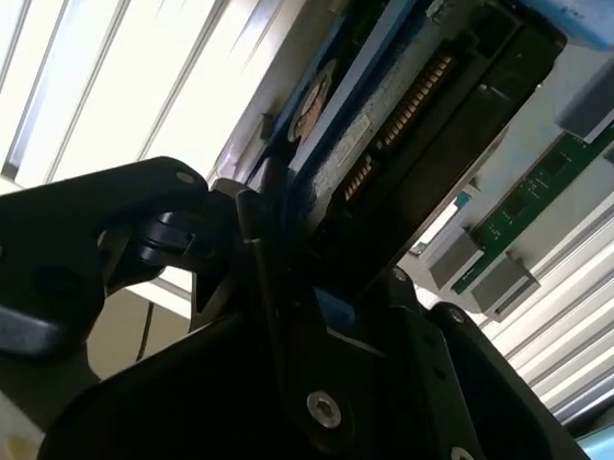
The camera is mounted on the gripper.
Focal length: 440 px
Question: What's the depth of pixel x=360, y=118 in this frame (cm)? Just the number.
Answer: 11.4

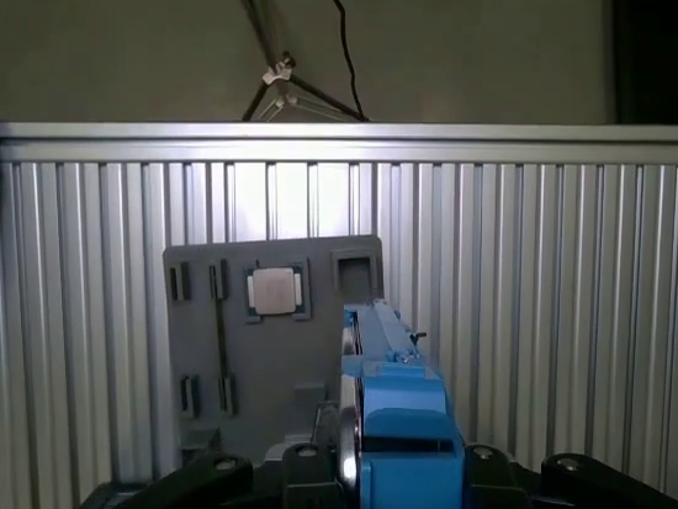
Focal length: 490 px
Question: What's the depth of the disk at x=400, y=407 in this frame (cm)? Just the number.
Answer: 11.1

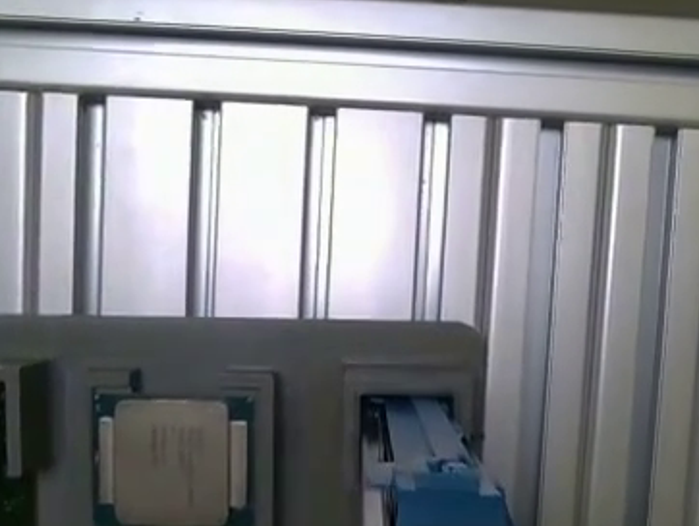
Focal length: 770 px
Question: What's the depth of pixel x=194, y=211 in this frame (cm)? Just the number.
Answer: 26.5

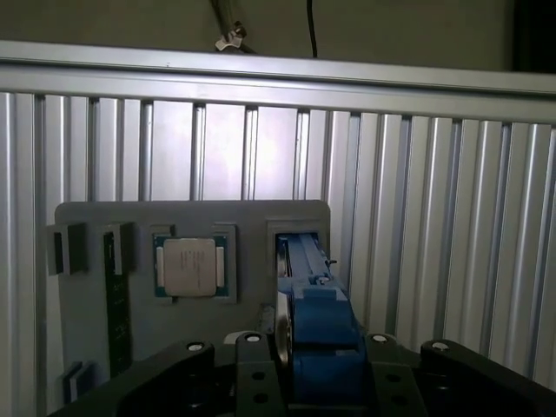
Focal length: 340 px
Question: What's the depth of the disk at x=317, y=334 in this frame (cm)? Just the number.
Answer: 10.8

